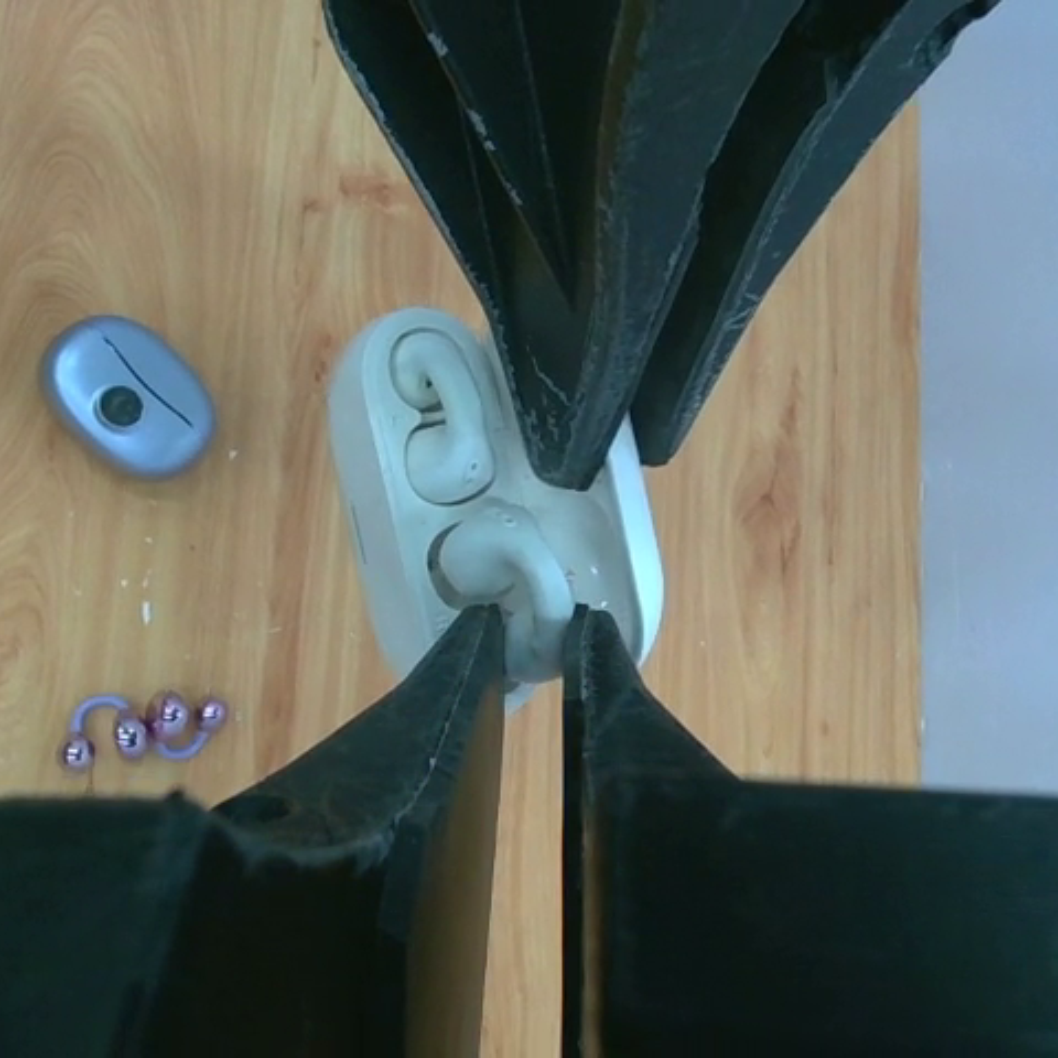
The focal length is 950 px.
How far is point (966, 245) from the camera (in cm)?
65.6
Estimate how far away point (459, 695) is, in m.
0.104
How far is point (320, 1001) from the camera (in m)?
0.053
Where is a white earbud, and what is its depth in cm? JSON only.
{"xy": [448, 446], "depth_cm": 15.2}
